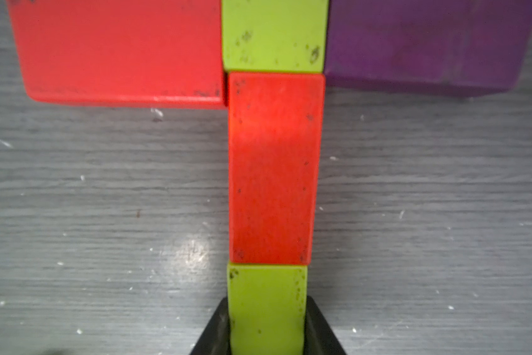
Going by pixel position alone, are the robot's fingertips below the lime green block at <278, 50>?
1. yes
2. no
1. yes
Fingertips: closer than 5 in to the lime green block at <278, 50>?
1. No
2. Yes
2. Yes
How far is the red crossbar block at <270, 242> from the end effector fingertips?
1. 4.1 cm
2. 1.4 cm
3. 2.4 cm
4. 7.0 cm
1. 4.1 cm
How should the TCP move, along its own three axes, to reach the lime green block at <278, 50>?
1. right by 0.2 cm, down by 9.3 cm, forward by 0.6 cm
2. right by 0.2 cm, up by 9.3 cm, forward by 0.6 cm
2. right by 0.2 cm, up by 9.3 cm, forward by 0.6 cm
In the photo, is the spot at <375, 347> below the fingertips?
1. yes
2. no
1. yes
